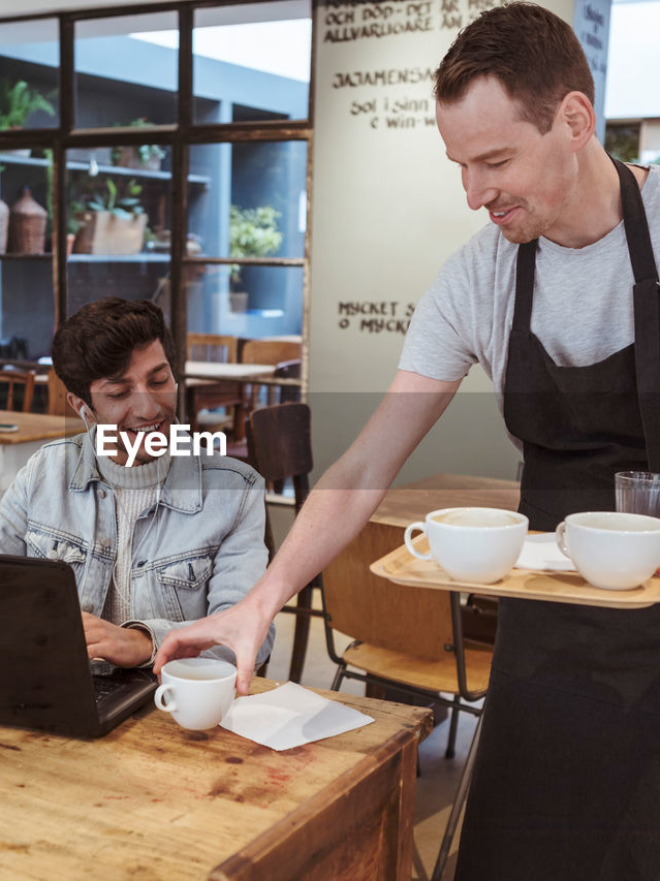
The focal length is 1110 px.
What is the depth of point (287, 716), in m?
1.371
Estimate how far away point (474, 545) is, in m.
1.161
